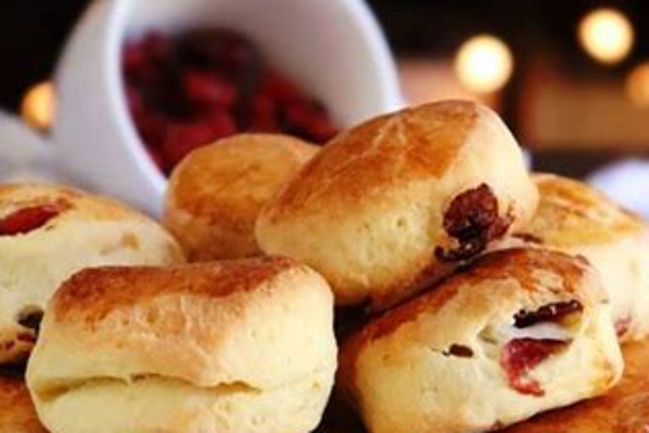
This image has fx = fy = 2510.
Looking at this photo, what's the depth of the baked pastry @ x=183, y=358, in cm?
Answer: 47.2 cm
